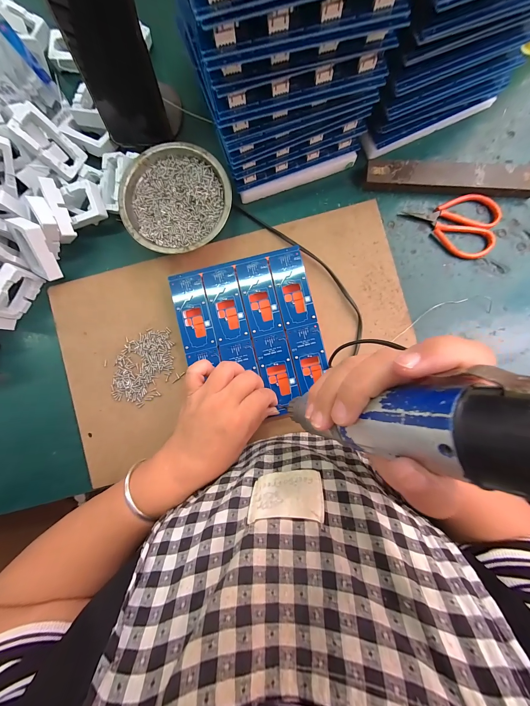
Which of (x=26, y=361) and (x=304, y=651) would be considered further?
(x=26, y=361)

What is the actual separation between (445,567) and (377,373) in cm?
14.4

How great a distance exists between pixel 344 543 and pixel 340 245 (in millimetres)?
307

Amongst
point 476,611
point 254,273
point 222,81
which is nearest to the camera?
point 476,611

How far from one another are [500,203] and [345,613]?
0.45 meters

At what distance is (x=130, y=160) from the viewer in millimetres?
283

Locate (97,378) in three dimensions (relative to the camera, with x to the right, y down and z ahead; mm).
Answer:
(-212, 32, 307)

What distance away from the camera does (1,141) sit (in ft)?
0.89

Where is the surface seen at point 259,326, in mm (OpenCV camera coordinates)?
(-6, -31, 290)

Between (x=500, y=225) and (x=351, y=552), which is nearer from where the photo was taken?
(x=351, y=552)

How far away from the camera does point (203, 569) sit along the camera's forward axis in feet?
0.54

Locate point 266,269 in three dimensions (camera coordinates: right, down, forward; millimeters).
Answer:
(2, -100, 292)

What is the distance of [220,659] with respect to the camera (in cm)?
12.9

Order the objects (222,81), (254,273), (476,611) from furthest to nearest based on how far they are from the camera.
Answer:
(254,273), (222,81), (476,611)

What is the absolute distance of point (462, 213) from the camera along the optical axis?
1.024 feet

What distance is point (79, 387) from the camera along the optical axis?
1.015 feet

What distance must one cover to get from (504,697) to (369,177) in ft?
1.38

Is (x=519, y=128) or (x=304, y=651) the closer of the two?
(x=304, y=651)

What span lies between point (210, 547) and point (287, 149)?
1.278 ft

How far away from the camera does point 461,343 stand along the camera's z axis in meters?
0.11

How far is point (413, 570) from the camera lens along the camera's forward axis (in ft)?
0.51

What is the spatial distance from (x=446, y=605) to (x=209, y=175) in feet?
1.36

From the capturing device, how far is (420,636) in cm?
13.3
